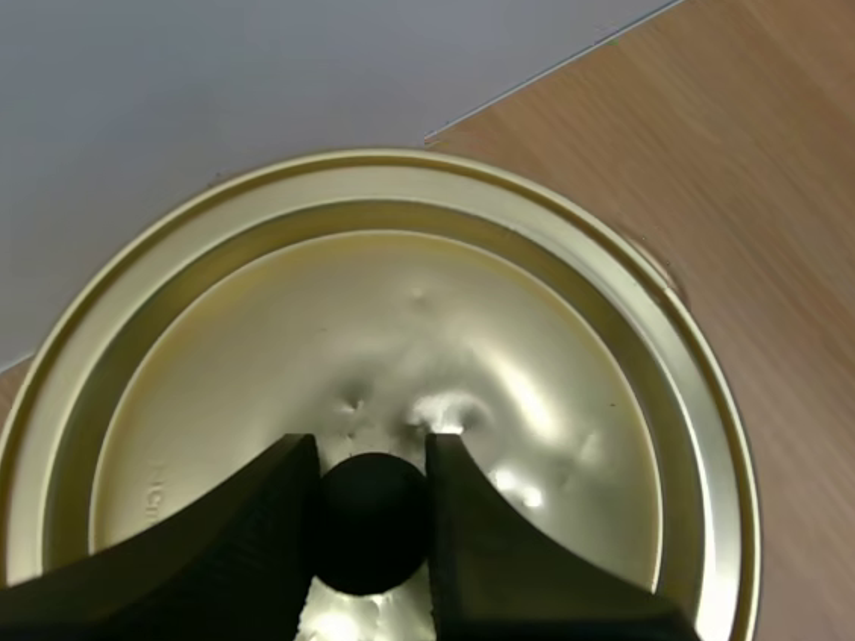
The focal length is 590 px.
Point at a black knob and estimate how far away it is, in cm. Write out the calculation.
Position in the image: (370, 532)
Endpoints: (365, 595), (379, 453)
Apparent span = sqrt((379 - 365)**2 + (595 - 453)**2) = 143 px
Actual span ~ 2.7 cm
Distance from the camera = focal length * actual span / apparent span = 590 * 2.7 / 143 = 11.1 cm
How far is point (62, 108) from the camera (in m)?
0.26
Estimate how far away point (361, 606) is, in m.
0.13
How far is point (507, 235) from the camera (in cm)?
14.4
